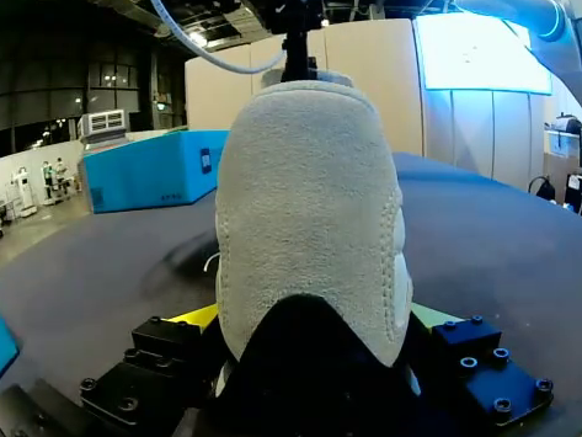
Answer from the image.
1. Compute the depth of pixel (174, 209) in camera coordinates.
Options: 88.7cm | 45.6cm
45.6cm
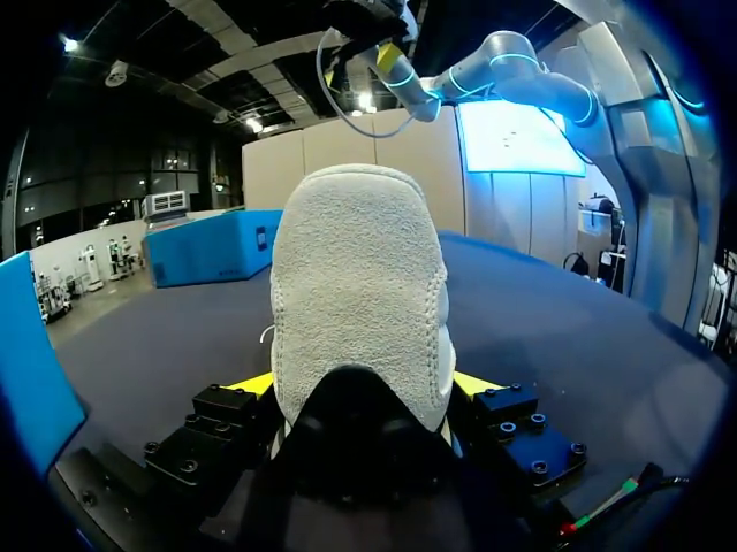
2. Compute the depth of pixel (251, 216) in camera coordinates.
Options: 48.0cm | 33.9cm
48.0cm
